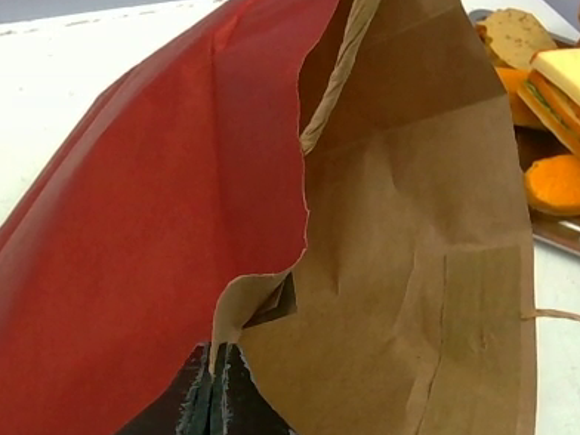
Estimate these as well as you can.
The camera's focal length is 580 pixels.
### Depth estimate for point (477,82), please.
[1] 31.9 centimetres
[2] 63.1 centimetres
1

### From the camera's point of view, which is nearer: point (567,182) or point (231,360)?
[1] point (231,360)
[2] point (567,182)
1

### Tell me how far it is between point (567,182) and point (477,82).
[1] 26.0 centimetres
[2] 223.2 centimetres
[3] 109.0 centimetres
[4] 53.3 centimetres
1

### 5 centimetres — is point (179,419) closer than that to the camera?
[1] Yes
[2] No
2

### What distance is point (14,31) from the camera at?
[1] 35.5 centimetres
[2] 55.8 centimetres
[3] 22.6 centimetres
2

